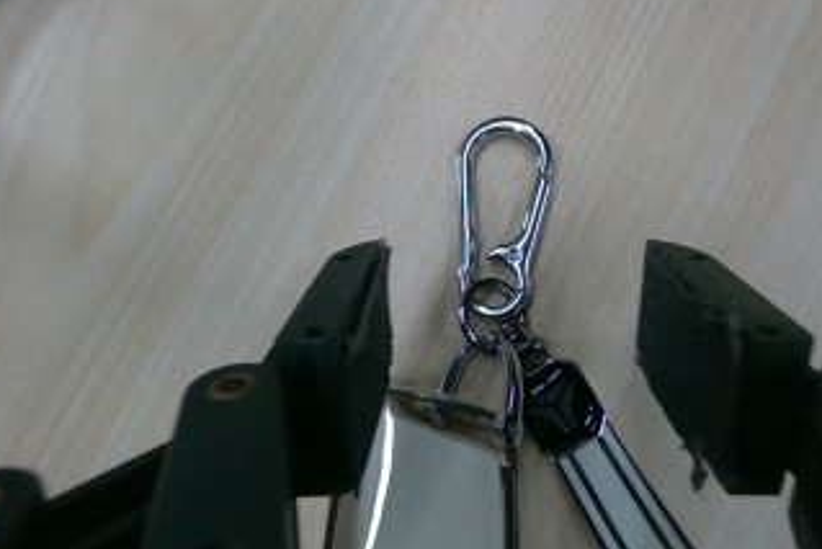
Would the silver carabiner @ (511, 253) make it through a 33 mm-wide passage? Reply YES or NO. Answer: YES.
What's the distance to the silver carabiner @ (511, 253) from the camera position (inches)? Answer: That's 5.0 in.
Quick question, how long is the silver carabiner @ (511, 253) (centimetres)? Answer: Estimated 4.5 cm.
